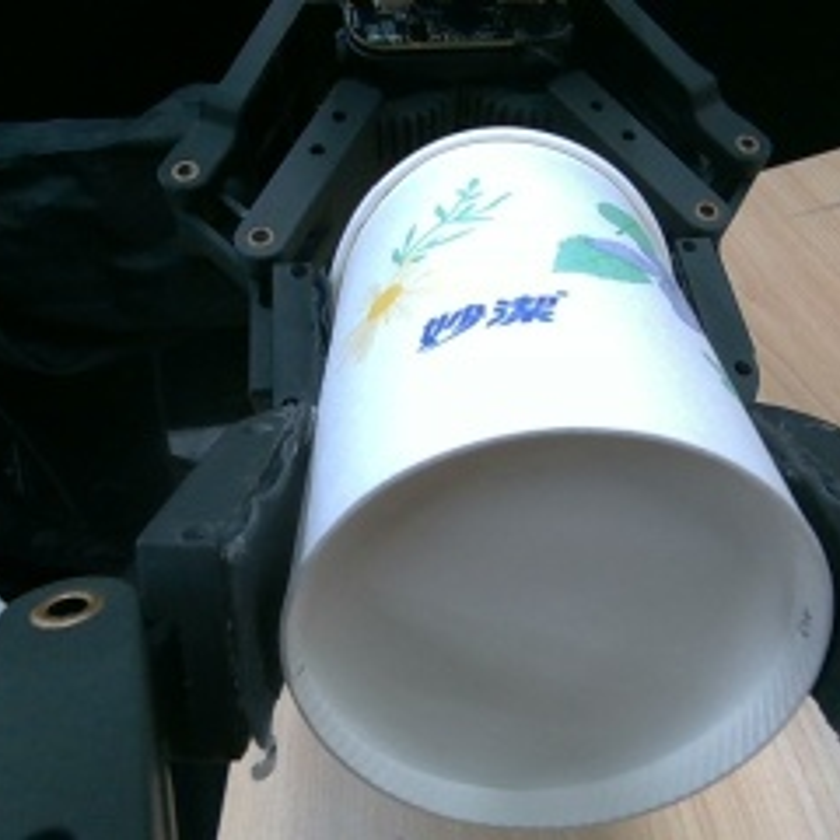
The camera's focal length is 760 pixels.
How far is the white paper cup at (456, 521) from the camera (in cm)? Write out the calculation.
Physical size ≈ 4.8 cm
Edges: (288, 606), (726, 385)
Apparent size = √((726 - 288)² + (606 - 385)²) = 491 px
Distance = focal length · physical size / apparent size = 760 · 4.8 / 491 = 7.4 cm
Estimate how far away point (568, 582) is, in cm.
7.2
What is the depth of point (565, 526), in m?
0.07
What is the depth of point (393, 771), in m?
0.08
